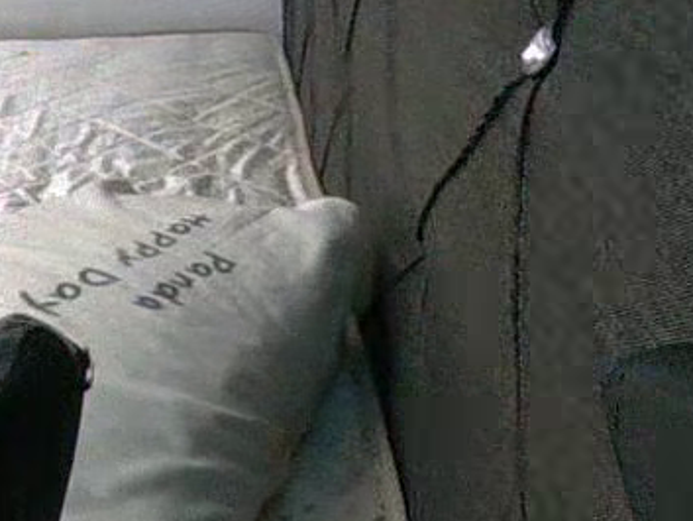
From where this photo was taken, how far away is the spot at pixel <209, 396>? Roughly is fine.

~18 in.

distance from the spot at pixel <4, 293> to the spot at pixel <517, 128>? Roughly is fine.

~12 in.

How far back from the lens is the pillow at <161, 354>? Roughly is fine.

~18 in.

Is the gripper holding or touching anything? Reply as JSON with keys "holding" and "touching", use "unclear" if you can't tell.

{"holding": "unclear", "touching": "unclear"}

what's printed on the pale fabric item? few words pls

"Happy Day Panda" in dark letters

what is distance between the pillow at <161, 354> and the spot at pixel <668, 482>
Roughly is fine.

~16 in.

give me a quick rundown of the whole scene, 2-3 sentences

A pale, soft fabric item with dark lettering lies on a wrinkled whitish surface on the left. To the right is a dark grey area with thin black cord-like lines and a small shiny whitish bit near the top. A black object pokes in at the lower left edge, and the image is dim and grainy.

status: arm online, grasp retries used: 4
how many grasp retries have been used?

4 retries

